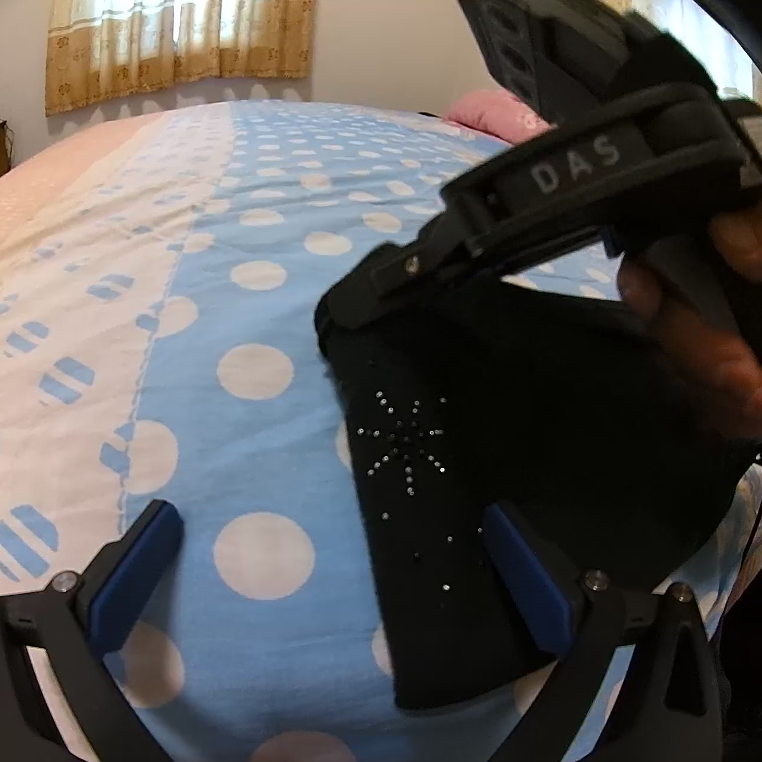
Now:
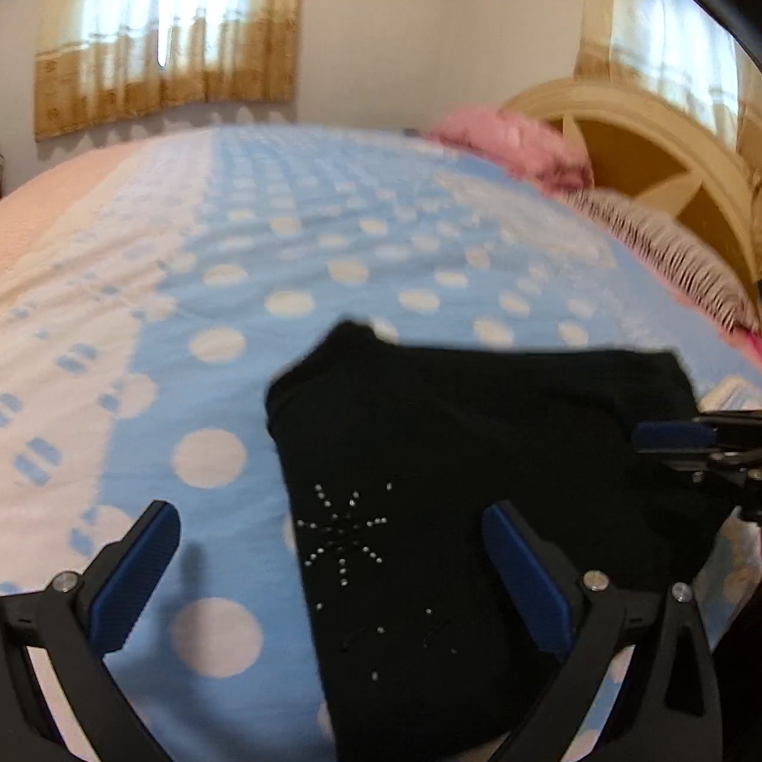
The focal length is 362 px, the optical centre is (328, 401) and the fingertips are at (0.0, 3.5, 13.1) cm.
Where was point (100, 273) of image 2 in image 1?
[130, 216]
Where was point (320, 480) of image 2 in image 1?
[380, 388]
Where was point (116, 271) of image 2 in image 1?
[147, 214]
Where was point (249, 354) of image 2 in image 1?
[291, 283]
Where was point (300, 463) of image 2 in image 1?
[356, 373]
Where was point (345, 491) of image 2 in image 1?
[406, 400]
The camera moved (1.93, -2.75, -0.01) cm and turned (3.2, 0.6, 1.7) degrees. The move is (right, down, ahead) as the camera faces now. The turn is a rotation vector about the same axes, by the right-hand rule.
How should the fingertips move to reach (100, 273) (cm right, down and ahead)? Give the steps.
In image 1: (130, 216)
Lens distortion: too large to triangulate
Depth ≈ 24.3 cm
Right of the camera ≈ -18.8 cm
Down from the camera ≈ -10.6 cm
Offset = (right, down, depth) - fingertips = (-18.8, -10.6, 24.3) - (0.0, 3.5, 13.1) = (-18.8, -14.1, 11.2) cm
Would the fingertips close on that exact spot? no
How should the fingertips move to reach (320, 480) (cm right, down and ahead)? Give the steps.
In image 1: (380, 388)
Lens distortion: small
Corrected for the turn = (380, 388) rotated by (-3.2, -0.6, -1.7) degrees = (376, 407)
Parallax in y = 407 - 480 = -73 px
Pixels from centre = 407 - 401 = 6 px
Depth = (focal length * move down - pixels from centre * move ahead) / parallax = (362 * (-2.75) - 6 * (-0.01)) / (-73) = (-995.5 - (-0.06)) / (-73) = -995.44 / (-73) = 13.6 cm
Right of the camera = (x - centre x) * depth / focal length = (320 - 328) * 13.6 / 362 = -0.3 cm
Down from the camera = (y - centre y) * depth / focal length = (480 - 401) * 13.6 / 362 = 3.0 cm
Offset = (right, down, depth) - fingertips = (-0.3, 3.0, 13.6) - (0.0, 3.5, 13.1) = (-0.3, -0.5, 0.5) cm
Would the fingertips close on that exact spot? maybe
